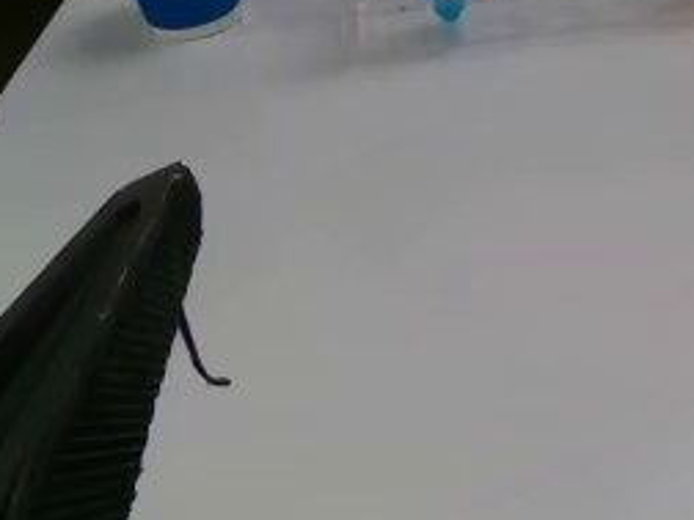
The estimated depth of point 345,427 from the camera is 30.9 cm.
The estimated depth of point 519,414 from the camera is 29.8 cm.
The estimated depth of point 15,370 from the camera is 8.8 cm.
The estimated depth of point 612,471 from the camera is 27.5 cm.
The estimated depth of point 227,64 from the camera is 51.5 cm.
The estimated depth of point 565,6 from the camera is 46.9 cm.
